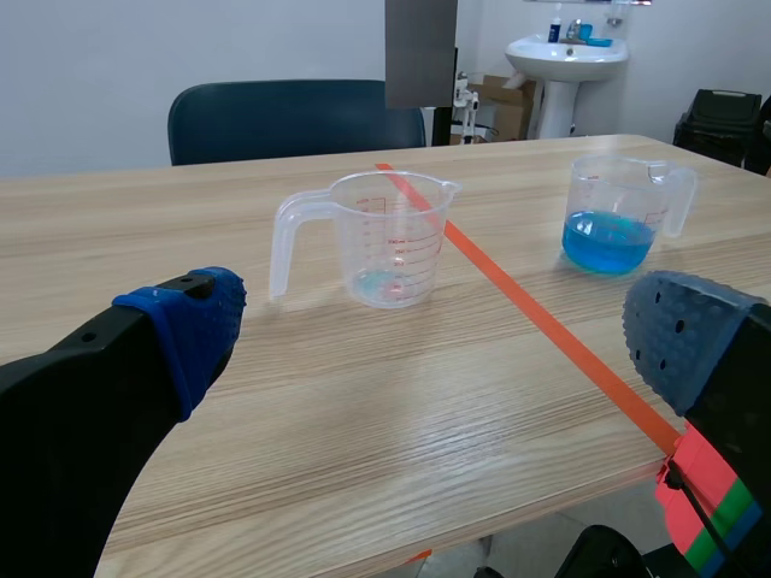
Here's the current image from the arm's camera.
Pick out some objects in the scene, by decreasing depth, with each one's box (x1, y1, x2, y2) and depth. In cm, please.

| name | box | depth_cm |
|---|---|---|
| cardboard box | [469, 75, 536, 142] | 266.6 |
| dark blue bottle | [548, 19, 561, 43] | 251.4 |
| metal faucet | [565, 19, 582, 40] | 249.5 |
| white pedestal sink | [506, 35, 629, 138] | 235.7 |
| dark blue chair | [169, 79, 425, 165] | 77.3 |
| clear plastic measuring cup | [563, 155, 698, 273] | 40.1 |
| clear plastic measuring cup | [270, 171, 461, 308] | 32.2 |

